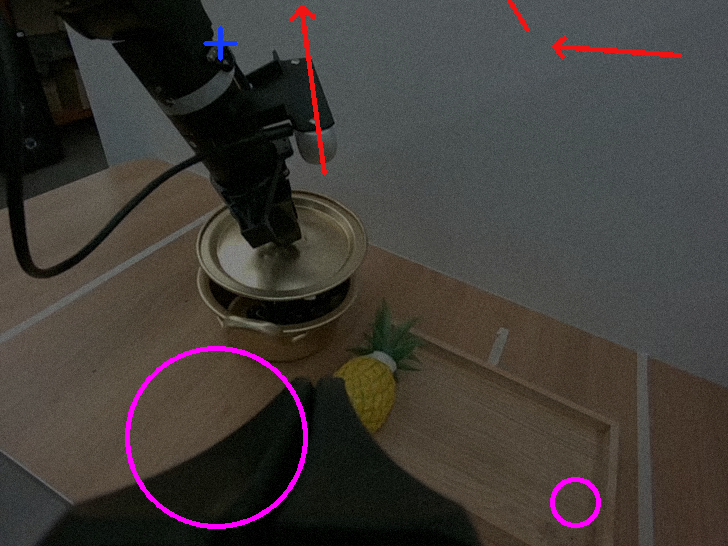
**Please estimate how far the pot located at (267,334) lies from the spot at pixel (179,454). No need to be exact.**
Close to 5 inches.

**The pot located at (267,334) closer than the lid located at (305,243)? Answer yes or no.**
Yes.

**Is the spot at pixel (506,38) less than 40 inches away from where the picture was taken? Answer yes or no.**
Yes.

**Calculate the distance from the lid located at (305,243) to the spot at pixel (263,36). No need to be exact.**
They're about 12 inches apart.

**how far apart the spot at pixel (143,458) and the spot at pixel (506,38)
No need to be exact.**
I get 20 inches.

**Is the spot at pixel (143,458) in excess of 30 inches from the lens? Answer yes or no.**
No.

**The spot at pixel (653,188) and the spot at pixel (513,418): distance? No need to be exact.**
Just about 11 inches.

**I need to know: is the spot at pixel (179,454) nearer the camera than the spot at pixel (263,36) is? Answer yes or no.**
Yes.

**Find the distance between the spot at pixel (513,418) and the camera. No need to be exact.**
About 17 inches from the camera.

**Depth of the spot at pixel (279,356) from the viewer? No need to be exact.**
Its depth is about 18 inches.

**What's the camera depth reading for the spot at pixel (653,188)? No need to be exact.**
Roughly 17 inches.

